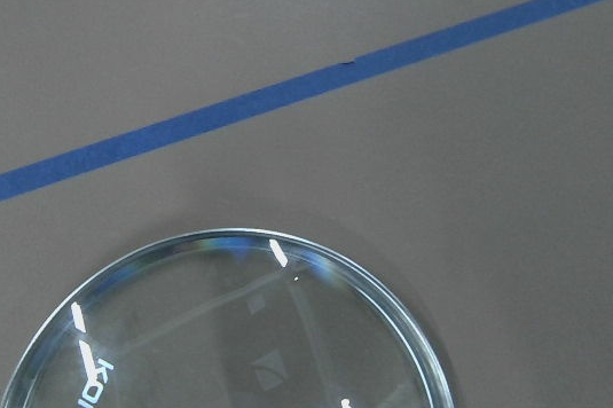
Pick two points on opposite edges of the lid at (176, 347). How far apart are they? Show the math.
Real span: about 15.5 cm
Endpoints: (29, 347), (429, 347)
Apparent span = 429 - 29 = 400 px
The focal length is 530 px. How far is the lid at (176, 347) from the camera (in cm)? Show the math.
Depth = focal length * real span / apparent span = 530 * 15.5 / 400 = 20.5 cm
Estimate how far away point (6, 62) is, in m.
0.210
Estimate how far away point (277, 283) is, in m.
0.210
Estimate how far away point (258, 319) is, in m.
0.208
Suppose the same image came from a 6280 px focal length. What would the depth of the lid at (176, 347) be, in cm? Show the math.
Depth = focal length * real span / apparent span = 6280 * 15.5 / 400 = 243.3 cm
